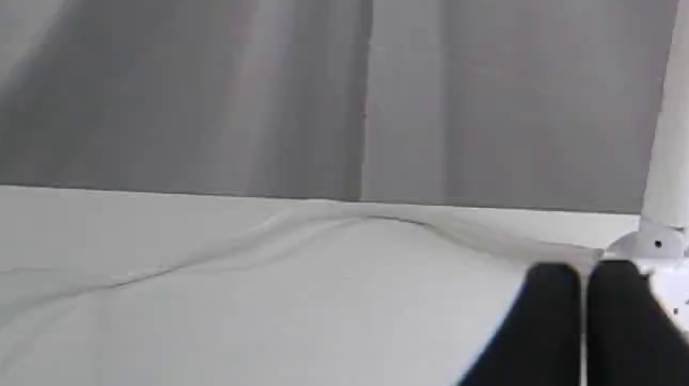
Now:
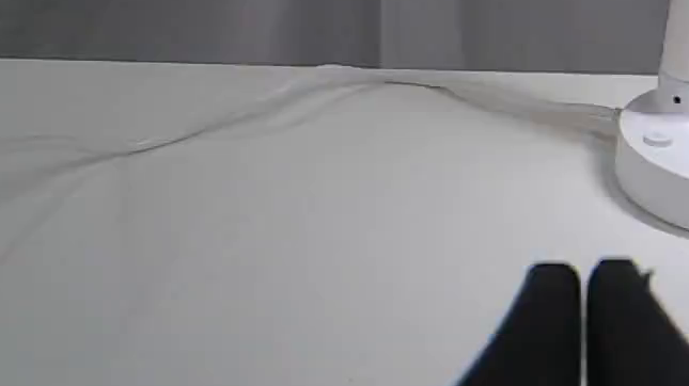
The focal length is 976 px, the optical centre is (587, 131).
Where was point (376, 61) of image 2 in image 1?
[358, 197]
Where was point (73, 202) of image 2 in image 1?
[50, 335]
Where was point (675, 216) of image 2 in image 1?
hidden
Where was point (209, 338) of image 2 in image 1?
out of view
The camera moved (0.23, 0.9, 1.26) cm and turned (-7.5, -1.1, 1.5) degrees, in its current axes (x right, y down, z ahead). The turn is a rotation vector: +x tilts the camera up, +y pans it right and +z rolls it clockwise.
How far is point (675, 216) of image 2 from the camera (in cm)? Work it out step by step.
Match in image 1: hidden, so can't triangulate
Depth: about 53.6 cm
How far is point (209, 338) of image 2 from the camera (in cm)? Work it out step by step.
Match in image 1: out of view, so can't triangulate
Depth: about 43.6 cm
